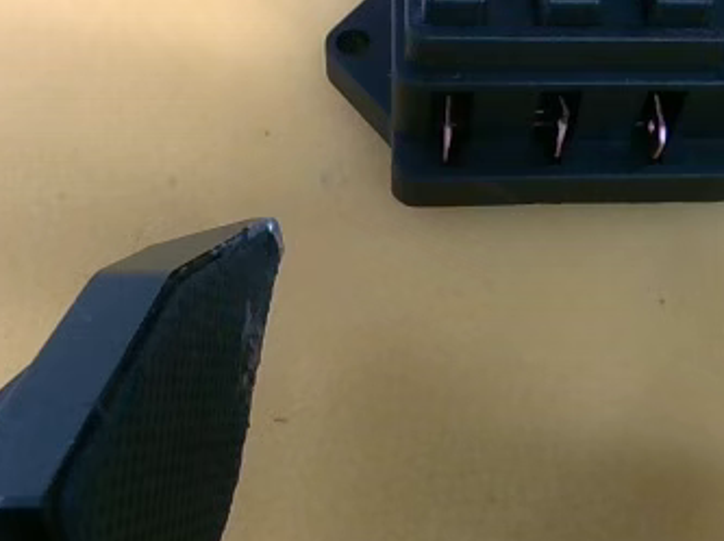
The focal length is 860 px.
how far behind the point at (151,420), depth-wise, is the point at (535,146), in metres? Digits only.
0.065
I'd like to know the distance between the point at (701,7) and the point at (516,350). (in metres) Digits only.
0.057
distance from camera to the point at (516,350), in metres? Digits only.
0.127
